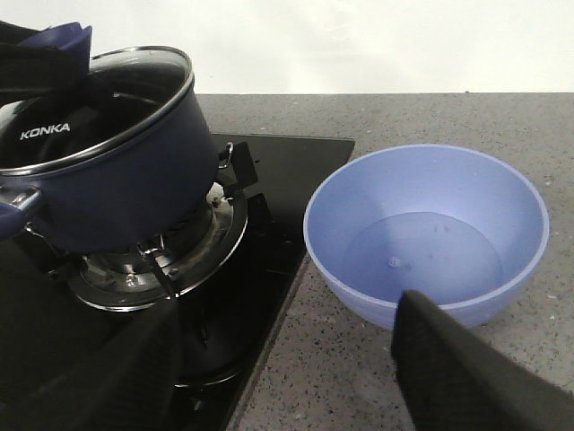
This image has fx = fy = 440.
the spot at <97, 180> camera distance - 28.4 cm
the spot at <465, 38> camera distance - 47.2 cm
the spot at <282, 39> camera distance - 54.8 cm
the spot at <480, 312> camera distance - 23.7 cm
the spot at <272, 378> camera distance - 29.9 cm
